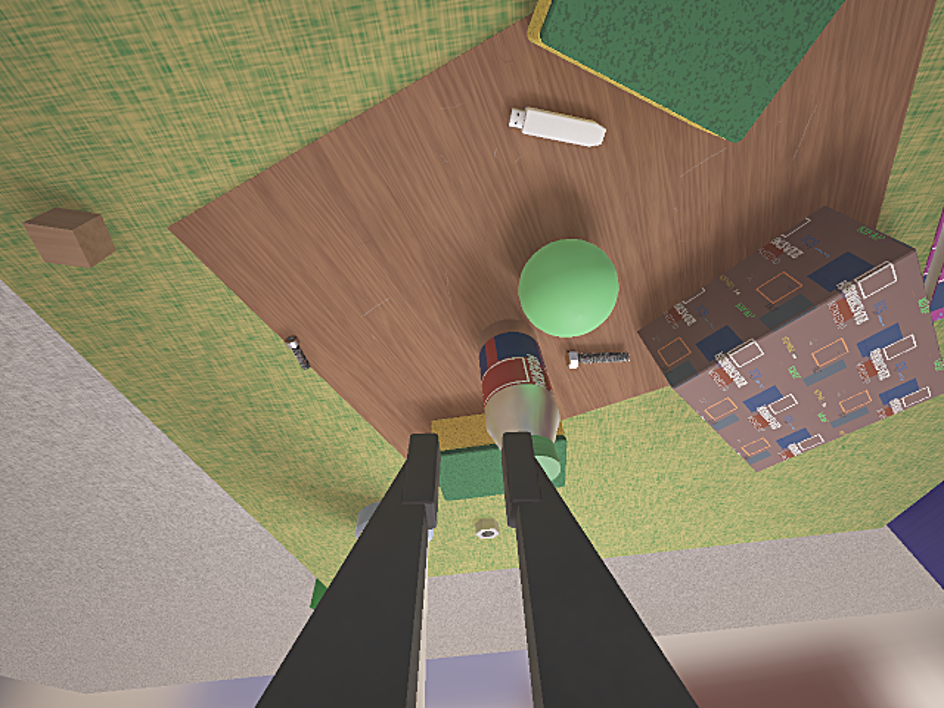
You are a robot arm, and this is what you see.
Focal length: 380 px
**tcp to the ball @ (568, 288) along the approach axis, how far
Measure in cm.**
10.2 centimeters

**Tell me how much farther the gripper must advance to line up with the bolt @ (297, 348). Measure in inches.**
5.6 inches

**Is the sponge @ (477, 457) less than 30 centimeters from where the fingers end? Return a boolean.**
true

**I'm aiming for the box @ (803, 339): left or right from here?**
right

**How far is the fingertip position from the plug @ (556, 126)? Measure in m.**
0.163 meters

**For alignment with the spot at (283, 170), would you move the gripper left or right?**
left

